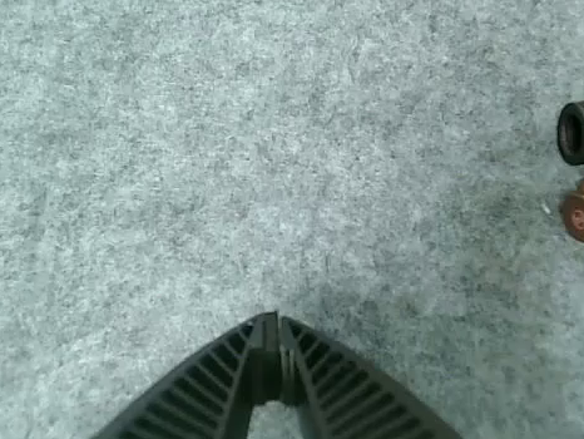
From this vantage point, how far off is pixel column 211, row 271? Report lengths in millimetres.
It's about 162 mm away.
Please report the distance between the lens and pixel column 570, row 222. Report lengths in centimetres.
About 15.4 cm.
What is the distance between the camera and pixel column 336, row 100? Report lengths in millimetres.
About 176 mm.
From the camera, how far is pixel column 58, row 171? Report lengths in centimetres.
It's 17.3 cm away.
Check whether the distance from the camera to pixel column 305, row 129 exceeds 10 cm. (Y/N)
Y
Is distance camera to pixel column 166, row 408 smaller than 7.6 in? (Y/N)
Y
